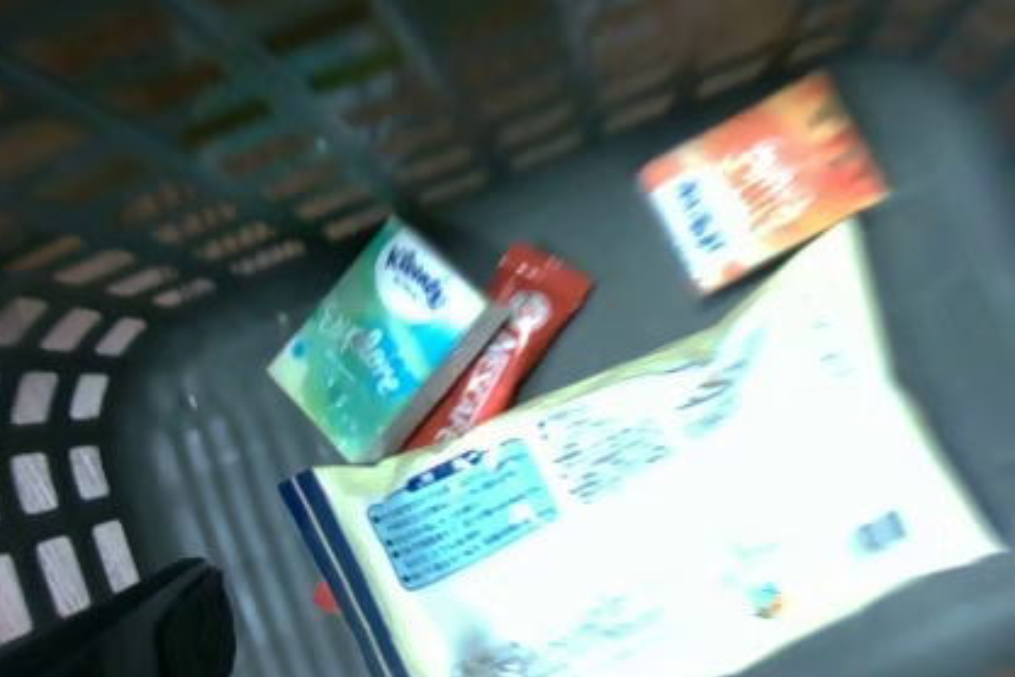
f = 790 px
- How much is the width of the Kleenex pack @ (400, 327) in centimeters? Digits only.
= 7.2
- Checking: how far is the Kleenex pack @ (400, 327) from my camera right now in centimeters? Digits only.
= 27.6
